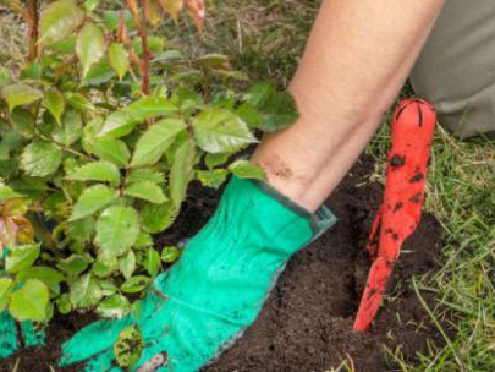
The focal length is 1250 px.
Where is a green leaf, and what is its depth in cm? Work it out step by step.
Location: (181, 171)
Opposite edges: (174, 206), (188, 140)
Apparent size = sqrt((188 - 174)**2 + (206 - 140)**2) = 67 px
True size ~ 6.0 cm
Distance from the camera = focal length * true size / apparent size = 1250 * 6.0 / 67 = 111.9 cm
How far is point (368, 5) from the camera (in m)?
1.162
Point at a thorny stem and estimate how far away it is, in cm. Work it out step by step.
Location: (146, 56)
Opposite edges: (143, 11), (147, 94)
Apparent size = sqrt((147 - 143)**2 + (94 - 11)**2) = 83 px
True size ~ 7.5 cm
Distance from the camera = focal length * true size / apparent size = 1250 * 7.5 / 83 = 113.0 cm
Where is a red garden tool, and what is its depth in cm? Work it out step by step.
Location: (397, 200)
Opposite edges: (366, 329), (422, 102)
Apparent size = sqrt((422 - 366)**2 + (329 - 102)**2) = 234 px
True size ~ 23.7 cm
Distance from the camera = focal length * true size / apparent size = 1250 * 23.7 / 234 = 126.6 cm
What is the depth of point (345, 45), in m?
1.191
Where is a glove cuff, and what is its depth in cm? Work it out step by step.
Location: (312, 218)
Opposite edges: (234, 176), (330, 226)
Apparent size = sqrt((330 - 234)**2 + (226 - 176)**2) = 108 px
True size ~ 11.5 cm
Distance from the camera = focal length * true size / apparent size = 1250 * 11.5 / 108 = 133.1 cm
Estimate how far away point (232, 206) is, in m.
1.298
